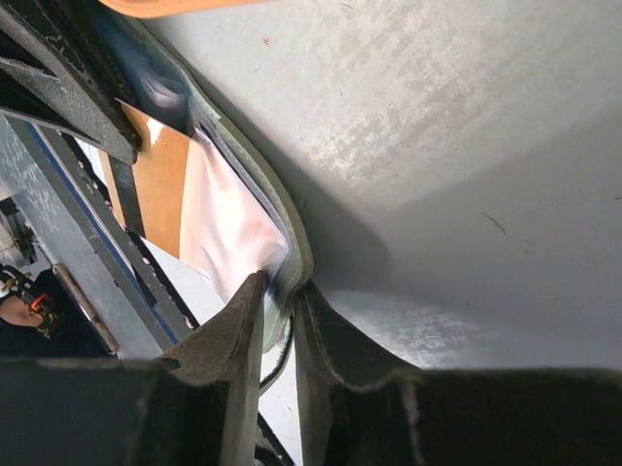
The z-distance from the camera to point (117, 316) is 48 cm.
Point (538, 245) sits 8 cm from the camera.
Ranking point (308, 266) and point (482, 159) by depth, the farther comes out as point (308, 266).
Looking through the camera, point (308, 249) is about 13 cm away.
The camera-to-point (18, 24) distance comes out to 12 cm.
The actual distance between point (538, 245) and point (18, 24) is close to 15 cm.
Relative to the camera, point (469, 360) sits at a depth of 11 cm.
